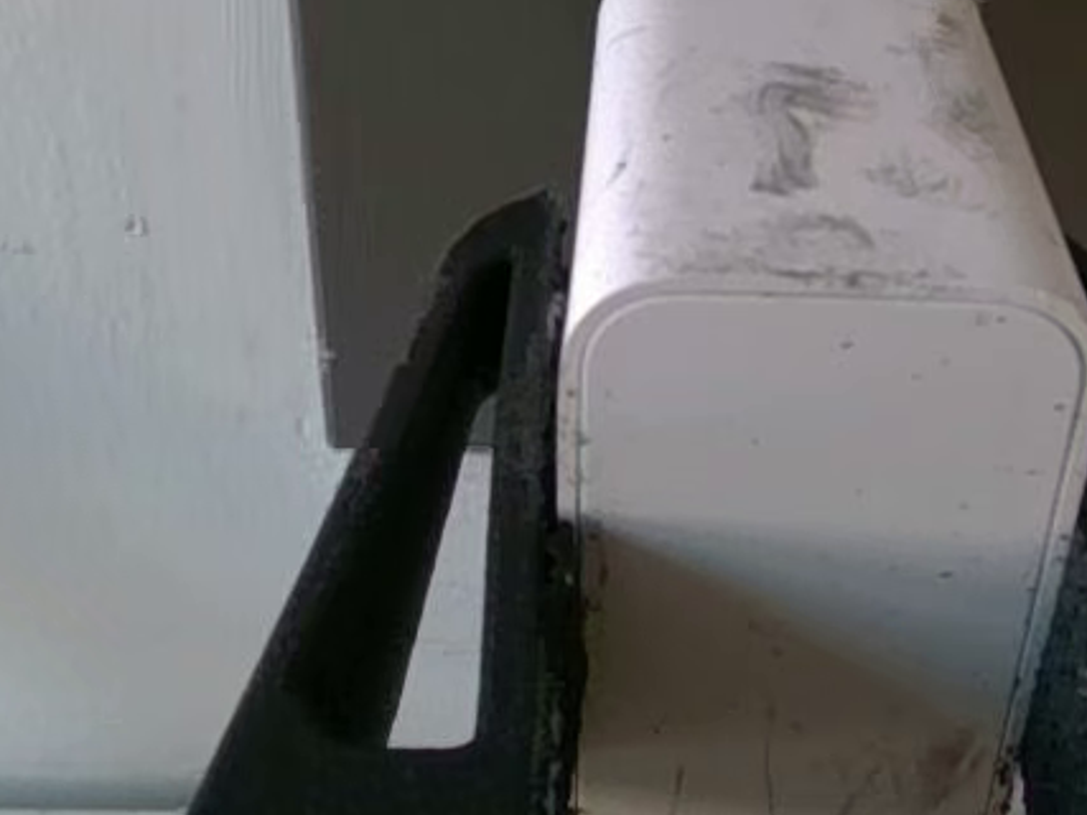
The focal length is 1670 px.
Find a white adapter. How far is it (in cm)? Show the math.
Position in the image: (836, 340)
Endpoints: (561, 445), (1082, 476)
Span in the image = √((1082 − 561)² + (476 − 445)²) = 522 px
Physical span ≈ 3.0 cm
Depth = focal length × physical span / span in the image = 1670 × 3.0 / 522 = 9.6 cm
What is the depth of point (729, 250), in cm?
9.3
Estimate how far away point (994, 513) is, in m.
0.098
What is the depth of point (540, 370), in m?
0.108
